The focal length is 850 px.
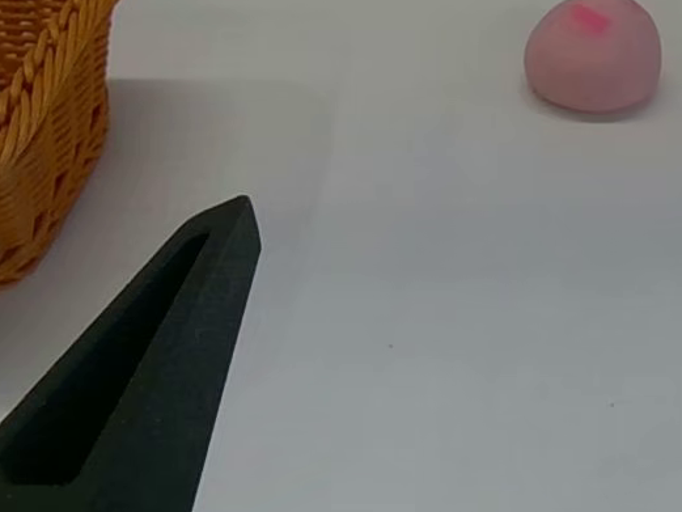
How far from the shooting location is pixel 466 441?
274mm

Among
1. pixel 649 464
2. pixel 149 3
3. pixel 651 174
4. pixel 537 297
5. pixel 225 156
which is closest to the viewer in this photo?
pixel 649 464

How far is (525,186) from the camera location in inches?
13.82

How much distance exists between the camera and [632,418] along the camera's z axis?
26.8 centimetres

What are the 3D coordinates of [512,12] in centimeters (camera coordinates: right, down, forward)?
(9.2, -13.1, 44.5)

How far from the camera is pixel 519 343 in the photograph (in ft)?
0.973

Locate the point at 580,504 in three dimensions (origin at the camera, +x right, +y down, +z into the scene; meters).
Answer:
(0.074, 0.077, 0.252)

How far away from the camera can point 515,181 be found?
1.163 ft

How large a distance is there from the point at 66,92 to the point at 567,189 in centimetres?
19.7

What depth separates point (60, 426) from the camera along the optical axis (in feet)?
0.297

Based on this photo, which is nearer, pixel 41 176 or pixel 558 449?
pixel 558 449

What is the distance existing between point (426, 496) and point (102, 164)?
0.721 ft

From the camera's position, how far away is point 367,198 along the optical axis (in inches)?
14.18

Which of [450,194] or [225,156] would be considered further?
[225,156]

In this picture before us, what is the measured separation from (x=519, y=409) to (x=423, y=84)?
0.618 ft

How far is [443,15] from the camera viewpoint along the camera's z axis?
45.2cm

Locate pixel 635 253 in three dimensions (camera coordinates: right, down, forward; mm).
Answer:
(115, -1, 317)

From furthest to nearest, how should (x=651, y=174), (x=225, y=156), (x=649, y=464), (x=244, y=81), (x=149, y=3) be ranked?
(x=149, y=3), (x=244, y=81), (x=225, y=156), (x=651, y=174), (x=649, y=464)

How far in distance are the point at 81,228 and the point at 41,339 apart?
0.189 feet

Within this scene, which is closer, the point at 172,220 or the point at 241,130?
the point at 172,220

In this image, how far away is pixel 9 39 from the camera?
41.7cm

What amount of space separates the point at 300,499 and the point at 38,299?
0.139m

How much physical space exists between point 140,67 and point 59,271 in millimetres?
137
